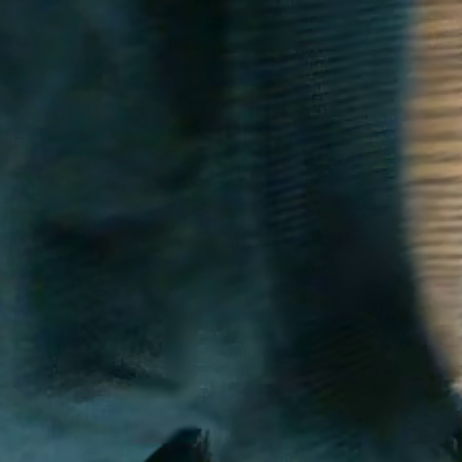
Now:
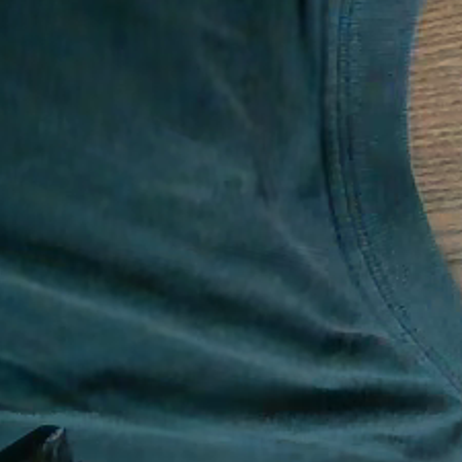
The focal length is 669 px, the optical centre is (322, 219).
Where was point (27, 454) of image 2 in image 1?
on the gripper
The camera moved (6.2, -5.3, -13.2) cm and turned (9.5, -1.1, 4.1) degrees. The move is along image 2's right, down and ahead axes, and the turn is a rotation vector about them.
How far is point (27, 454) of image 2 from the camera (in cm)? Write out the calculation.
Match in image 1: it moves with the camera, so can't triangulate
Depth by eye ≈ 8.1 cm
